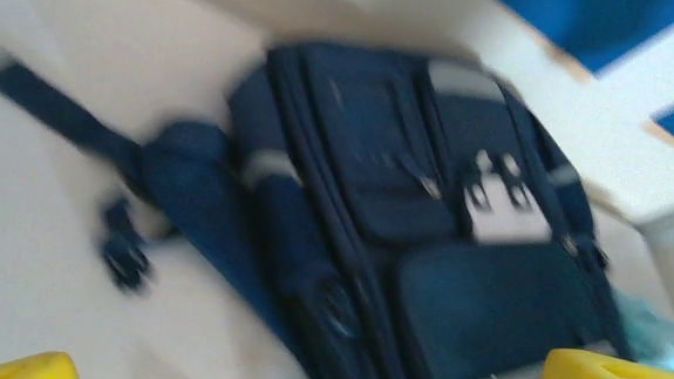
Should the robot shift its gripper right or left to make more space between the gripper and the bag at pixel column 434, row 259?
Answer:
left
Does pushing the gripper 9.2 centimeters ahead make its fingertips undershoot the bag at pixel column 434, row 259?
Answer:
Yes.
